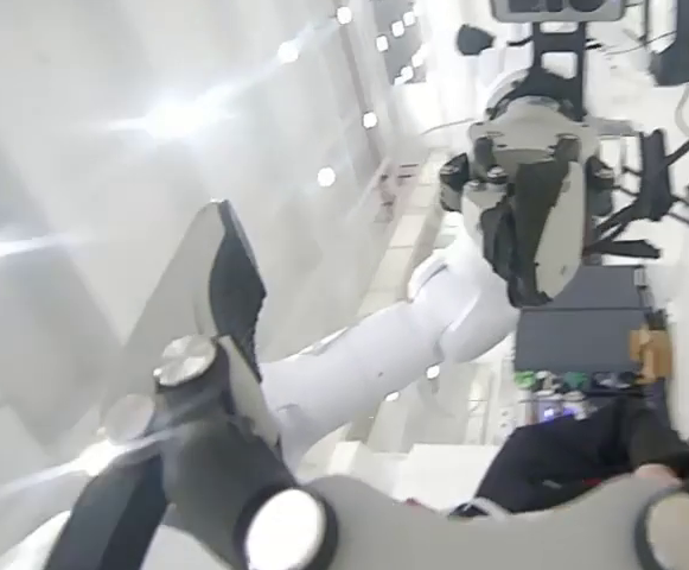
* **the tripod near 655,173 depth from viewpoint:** 2.29 meters.
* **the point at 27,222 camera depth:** 4.66 meters.
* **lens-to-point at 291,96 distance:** 5.71 meters.
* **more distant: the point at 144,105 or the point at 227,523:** The point at 144,105.
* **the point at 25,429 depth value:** 5.12 meters.
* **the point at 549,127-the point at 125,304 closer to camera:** The point at 549,127.
